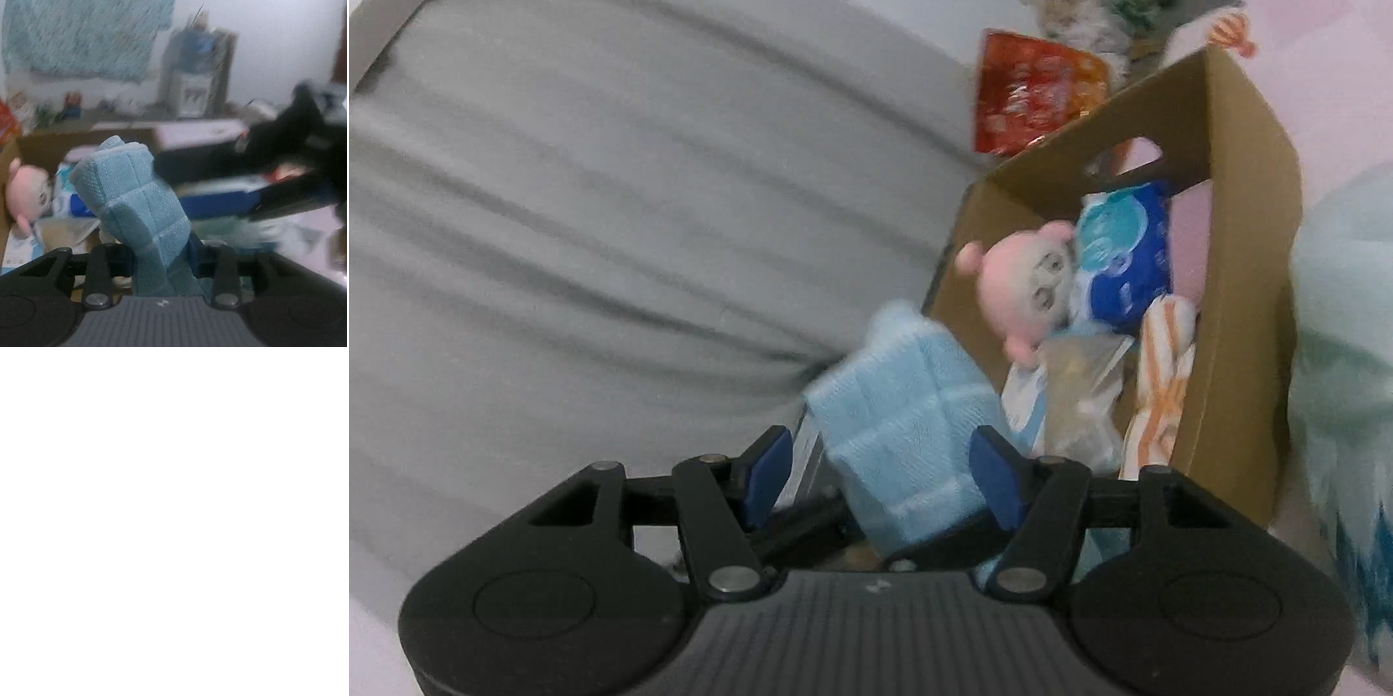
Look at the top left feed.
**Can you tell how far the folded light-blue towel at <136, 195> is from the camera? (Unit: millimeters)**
102 mm.

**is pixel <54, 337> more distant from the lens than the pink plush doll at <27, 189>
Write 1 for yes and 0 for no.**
0

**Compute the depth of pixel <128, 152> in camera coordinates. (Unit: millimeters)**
Estimated at 104 mm.

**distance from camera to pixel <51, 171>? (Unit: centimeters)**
That's 38.9 cm.

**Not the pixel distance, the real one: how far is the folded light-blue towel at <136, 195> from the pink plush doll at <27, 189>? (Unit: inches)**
They're about 10.2 in apart.

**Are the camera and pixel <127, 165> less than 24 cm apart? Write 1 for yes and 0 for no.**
1

